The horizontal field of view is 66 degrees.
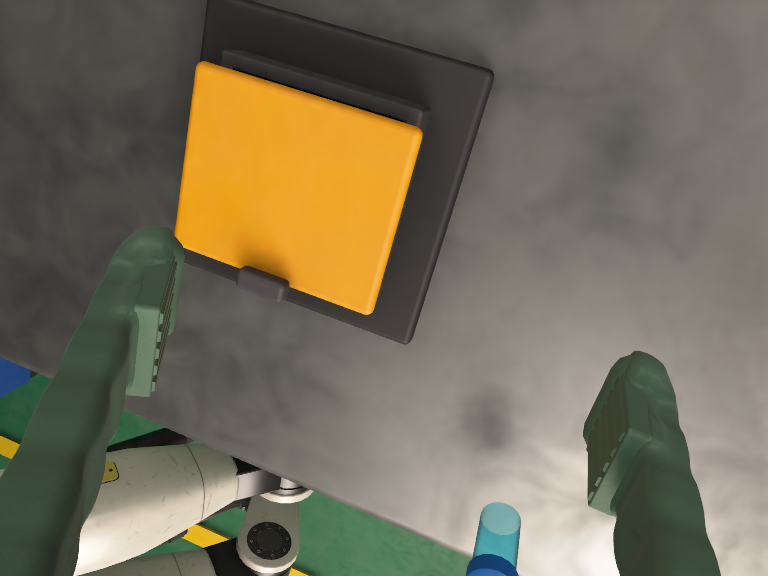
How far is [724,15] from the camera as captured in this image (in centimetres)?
26.6

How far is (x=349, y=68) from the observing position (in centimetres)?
30.8

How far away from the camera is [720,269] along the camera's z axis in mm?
301

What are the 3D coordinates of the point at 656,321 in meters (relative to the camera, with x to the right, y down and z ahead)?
(0.146, 0.018, 0.318)

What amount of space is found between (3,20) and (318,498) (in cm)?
132.6

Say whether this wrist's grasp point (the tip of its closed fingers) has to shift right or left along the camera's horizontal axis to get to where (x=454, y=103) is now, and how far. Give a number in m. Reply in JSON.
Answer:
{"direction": "right", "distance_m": 0.033}

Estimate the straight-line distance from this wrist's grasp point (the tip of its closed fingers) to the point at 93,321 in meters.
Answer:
0.082

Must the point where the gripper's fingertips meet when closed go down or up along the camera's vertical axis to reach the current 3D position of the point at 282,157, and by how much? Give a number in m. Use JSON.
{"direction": "up", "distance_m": 0.079}

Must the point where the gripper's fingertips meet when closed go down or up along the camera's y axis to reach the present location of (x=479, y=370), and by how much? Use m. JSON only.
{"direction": "down", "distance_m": 0.035}

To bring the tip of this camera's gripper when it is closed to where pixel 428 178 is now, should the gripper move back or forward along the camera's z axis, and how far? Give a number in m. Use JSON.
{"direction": "forward", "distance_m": 0.139}

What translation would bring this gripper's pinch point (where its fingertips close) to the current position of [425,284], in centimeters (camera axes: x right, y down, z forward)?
(2.1, -1.6, 16.0)

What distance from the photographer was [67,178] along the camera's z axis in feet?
1.293

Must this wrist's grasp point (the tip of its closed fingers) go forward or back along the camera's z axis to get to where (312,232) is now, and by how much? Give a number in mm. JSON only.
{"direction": "forward", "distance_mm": 128}

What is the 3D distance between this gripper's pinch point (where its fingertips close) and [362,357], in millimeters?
203

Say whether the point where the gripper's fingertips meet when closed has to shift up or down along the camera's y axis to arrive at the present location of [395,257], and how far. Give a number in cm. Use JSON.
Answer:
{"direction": "up", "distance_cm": 3.2}

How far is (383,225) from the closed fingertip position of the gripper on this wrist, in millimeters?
125

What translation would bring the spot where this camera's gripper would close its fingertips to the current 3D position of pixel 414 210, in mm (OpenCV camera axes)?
(14, -57, 147)

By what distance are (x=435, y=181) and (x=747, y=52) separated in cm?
15.3

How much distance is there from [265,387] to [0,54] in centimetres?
27.2

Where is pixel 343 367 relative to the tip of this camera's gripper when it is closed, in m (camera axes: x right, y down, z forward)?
(-0.029, 0.037, 0.207)
